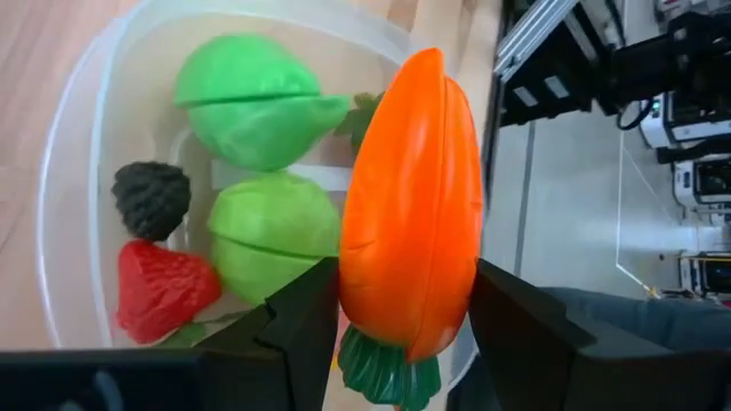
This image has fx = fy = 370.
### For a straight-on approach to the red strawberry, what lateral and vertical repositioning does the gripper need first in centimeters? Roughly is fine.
left 8 cm, down 1 cm

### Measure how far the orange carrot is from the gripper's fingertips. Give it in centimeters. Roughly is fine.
~3 cm

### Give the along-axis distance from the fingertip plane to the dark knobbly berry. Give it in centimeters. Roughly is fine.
~2 cm

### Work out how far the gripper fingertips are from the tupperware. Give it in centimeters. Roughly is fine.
~13 cm

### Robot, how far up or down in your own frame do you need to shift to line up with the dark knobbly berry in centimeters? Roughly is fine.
up 2 cm

